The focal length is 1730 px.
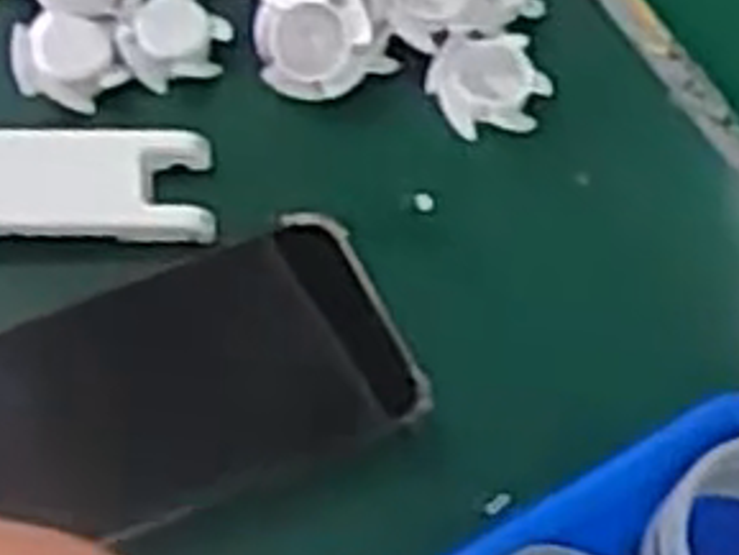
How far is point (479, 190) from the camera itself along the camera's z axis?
61.3cm

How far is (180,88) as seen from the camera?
0.613 meters

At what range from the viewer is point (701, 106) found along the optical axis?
65.0 centimetres

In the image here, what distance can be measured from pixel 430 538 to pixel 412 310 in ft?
0.273

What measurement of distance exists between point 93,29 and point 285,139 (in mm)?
80

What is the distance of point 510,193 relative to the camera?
615mm

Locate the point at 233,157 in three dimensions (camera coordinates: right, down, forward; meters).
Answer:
(-0.047, -0.042, 0.600)

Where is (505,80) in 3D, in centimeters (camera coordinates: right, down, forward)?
(4.8, -7.1, 62.8)

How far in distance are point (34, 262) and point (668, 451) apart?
215mm

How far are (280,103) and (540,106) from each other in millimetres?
93

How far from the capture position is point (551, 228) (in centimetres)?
61.0

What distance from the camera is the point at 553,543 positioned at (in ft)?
1.716

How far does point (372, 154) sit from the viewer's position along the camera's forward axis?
61.1 cm

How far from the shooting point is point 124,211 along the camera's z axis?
1.894 feet

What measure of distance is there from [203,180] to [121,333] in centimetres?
6.7

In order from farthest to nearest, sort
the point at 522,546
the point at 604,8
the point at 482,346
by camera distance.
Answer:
the point at 604,8
the point at 482,346
the point at 522,546

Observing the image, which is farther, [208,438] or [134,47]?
[134,47]

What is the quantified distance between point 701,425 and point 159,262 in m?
0.183

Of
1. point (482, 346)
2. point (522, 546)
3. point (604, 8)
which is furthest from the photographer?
point (604, 8)

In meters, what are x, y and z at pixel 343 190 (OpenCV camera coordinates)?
(-0.009, -0.030, 0.602)

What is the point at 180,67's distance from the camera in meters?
0.617

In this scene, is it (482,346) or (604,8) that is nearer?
(482,346)
